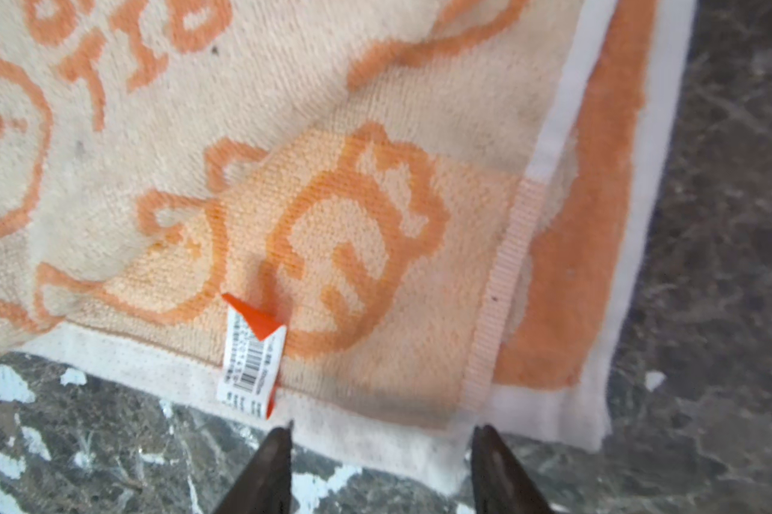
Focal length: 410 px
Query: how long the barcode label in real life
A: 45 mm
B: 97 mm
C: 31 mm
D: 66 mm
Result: C
